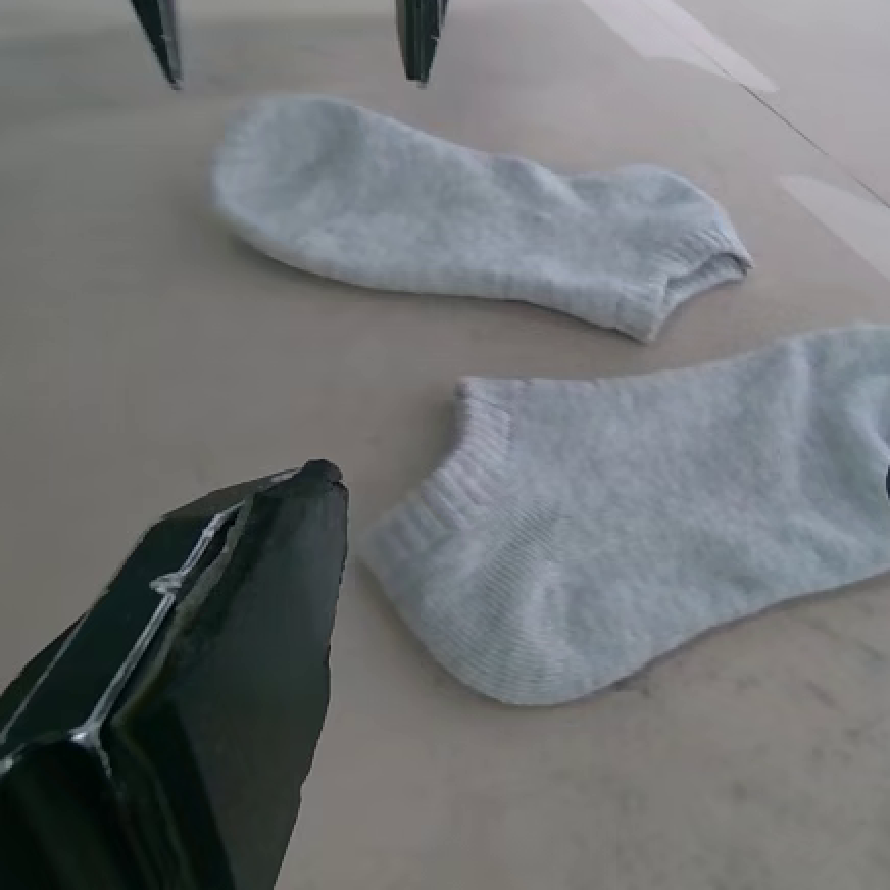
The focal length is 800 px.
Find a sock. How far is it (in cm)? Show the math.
Location: (354, 196)
Opposite edges: (214, 163), (741, 277)
Size in pixels = √((741 − 214)² + (277 − 163)²) = 539 px
Actual size ≈ 18.6 cm
Depth = focal length × actual size ÷ size in pixels = 800 × 18.6 ÷ 539 = 27.6 cm
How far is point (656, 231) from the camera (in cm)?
28.5
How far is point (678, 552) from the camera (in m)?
0.19
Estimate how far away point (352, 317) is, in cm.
23.7
